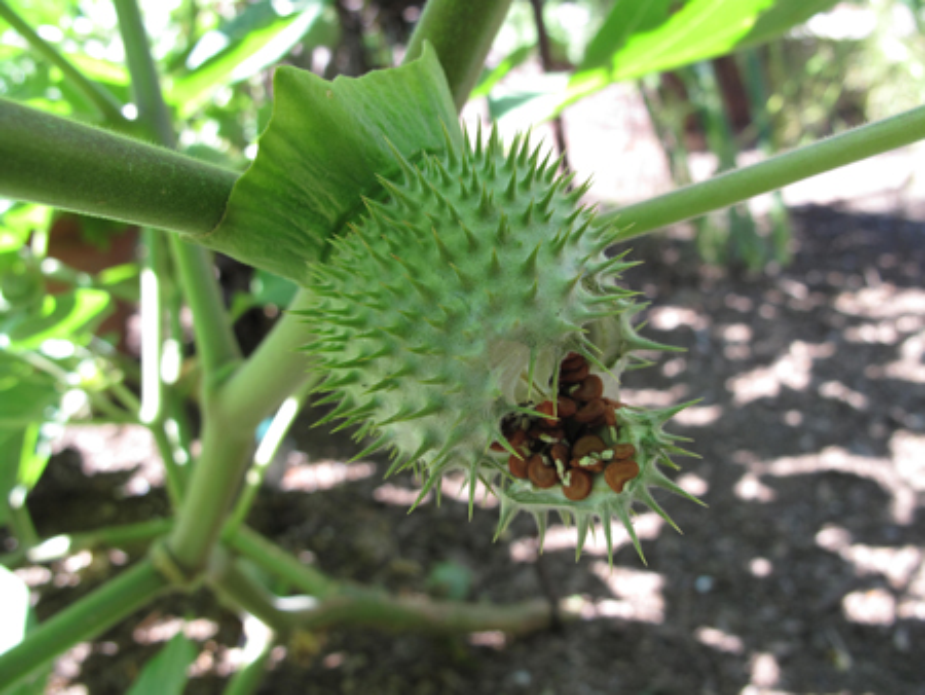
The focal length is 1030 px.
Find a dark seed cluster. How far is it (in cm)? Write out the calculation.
Position in the image: (570, 436)
Edges: (564, 494), (586, 360)
Size in pixels = √((586 - 564)² + (494 - 360)²) = 136 px
Real size ≈ 1.7 cm
Distance from the camera = focal length · real size / size in pixels = 1030 · 1.7 / 136 = 12.9 cm
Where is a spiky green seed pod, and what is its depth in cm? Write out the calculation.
Position in the image: (479, 323)
Edges: (397, 155), (607, 537)
Size in pixels = √((607 - 397)² + (537 - 155)²) = 436 px
Real size ≈ 5.1 cm
Distance from the camera = focal length · real size / size in pixels = 1030 · 5.1 / 436 = 12.0 cm
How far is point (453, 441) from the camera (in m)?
0.117
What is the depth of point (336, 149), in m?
0.125
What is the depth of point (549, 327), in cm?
11.5
